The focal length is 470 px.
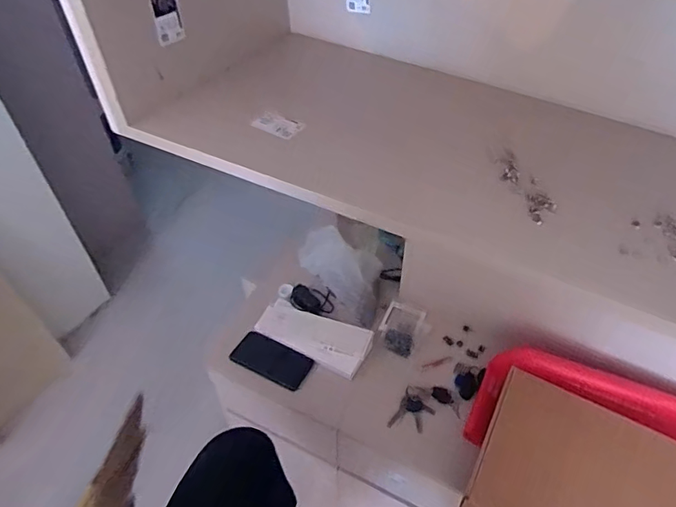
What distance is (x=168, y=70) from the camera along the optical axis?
0.641 m

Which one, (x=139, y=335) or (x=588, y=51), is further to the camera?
(x=139, y=335)

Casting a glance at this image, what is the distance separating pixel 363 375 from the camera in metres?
1.038

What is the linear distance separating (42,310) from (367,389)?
163.0 cm

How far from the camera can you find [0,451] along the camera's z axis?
1.942 metres

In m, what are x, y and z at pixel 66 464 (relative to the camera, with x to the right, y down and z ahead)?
(-0.993, 0.784, 2.012)

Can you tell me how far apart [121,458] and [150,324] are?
39.51 inches

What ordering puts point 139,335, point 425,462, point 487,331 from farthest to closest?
point 139,335, point 487,331, point 425,462

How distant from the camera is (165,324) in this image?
7.630 ft

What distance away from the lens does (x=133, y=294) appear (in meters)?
2.371

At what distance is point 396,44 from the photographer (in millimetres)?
764

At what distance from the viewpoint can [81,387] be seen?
211.3 centimetres

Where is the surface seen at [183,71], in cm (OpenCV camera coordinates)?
(-19.9, -24.4, 65.5)

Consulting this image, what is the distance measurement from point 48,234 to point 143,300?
522 mm

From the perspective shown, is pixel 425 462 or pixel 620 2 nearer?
pixel 620 2

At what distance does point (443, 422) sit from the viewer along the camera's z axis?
3.002 feet

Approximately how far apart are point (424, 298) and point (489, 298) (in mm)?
143

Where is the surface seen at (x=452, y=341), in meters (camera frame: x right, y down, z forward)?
(0.260, 0.194, 1.037)

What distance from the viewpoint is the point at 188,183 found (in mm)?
2425

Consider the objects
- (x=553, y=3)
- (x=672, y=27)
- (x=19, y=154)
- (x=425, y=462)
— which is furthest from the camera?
(x=19, y=154)

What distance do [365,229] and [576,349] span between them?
1.827 ft

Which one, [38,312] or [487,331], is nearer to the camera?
[487,331]

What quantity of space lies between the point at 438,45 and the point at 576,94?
24.0 cm
